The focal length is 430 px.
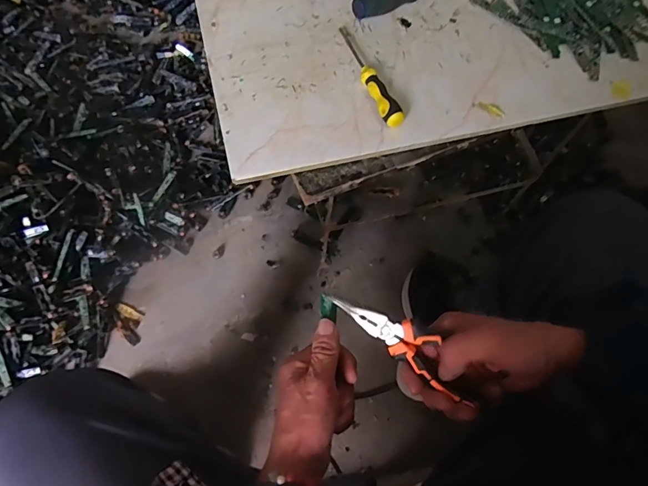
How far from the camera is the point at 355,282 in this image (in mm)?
860

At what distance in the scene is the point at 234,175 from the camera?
17.57 inches

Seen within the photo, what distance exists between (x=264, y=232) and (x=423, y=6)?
51.3cm

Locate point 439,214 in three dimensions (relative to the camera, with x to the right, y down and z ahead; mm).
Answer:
(244, -59, 919)

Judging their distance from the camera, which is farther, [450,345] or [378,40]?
[378,40]

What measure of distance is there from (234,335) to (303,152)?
46.5 cm

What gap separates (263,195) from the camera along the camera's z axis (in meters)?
0.926

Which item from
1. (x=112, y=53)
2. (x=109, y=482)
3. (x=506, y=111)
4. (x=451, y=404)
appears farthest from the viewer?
(x=112, y=53)

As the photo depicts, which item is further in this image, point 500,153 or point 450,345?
point 500,153

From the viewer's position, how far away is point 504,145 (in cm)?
91.3

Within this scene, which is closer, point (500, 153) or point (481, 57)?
point (481, 57)

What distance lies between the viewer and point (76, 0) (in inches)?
43.40

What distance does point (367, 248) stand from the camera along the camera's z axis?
2.962 ft

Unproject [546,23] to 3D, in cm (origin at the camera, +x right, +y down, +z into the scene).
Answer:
(27.8, -27.4, 54.1)

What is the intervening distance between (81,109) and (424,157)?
0.775 metres

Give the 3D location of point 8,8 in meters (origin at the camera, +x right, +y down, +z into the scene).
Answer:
(-0.755, -0.561, 1.039)

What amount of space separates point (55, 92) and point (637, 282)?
1.102 m

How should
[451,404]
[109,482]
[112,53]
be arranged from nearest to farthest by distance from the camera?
[109,482], [451,404], [112,53]

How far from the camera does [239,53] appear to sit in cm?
51.1

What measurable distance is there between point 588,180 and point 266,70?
728mm

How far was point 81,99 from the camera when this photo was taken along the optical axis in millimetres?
956

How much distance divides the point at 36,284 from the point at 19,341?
0.101m

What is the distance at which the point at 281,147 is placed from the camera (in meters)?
0.465
